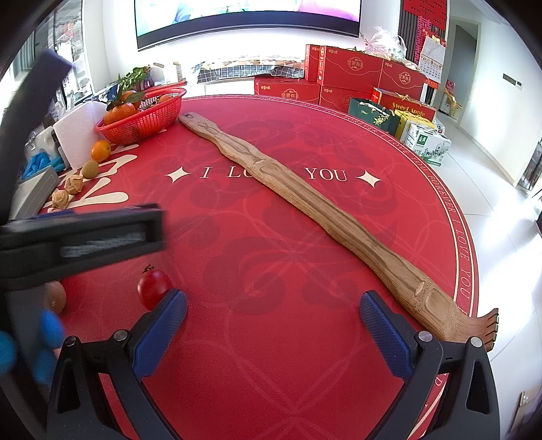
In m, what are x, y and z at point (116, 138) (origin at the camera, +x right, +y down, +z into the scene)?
(-0.236, -0.140, 0.226)

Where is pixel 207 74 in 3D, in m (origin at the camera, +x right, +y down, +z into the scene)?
(-0.463, -1.108, 1.116)

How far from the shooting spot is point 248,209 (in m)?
0.160

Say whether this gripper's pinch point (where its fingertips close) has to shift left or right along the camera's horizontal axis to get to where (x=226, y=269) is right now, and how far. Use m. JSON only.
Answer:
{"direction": "left", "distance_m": 0.030}

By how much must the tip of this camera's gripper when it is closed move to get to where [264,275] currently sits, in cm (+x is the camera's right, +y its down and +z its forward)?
(-0.7, -1.0, -0.4)

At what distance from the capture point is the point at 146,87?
129.9 centimetres

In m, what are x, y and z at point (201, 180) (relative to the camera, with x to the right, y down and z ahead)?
(-0.067, -0.048, 0.184)

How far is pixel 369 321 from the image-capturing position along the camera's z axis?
0.095 m

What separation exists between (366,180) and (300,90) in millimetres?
1249

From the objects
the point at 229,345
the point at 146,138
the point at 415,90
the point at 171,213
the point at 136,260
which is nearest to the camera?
the point at 229,345

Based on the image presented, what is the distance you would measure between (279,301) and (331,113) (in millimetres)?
324

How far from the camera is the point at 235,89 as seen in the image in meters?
1.251

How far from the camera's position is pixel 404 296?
10.4 cm

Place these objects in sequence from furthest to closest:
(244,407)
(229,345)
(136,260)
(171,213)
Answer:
(171,213)
(136,260)
(229,345)
(244,407)

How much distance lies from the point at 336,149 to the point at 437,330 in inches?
8.31

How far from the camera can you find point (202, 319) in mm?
107

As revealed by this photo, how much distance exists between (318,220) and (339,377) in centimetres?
10.4

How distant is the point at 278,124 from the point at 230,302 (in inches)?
9.79

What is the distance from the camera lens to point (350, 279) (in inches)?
4.87

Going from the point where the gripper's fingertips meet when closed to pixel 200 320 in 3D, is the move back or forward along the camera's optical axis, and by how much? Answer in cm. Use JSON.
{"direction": "back", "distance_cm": 2.3}

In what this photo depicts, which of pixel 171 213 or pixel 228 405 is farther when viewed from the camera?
pixel 171 213

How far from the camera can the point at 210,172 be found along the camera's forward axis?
19.3 centimetres

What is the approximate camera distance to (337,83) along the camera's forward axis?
103.3 cm

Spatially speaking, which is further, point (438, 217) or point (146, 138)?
point (146, 138)

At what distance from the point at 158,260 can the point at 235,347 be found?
8.0 cm

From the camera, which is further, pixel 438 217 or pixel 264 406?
pixel 438 217

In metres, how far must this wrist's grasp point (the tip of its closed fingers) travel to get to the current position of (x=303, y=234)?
0.043
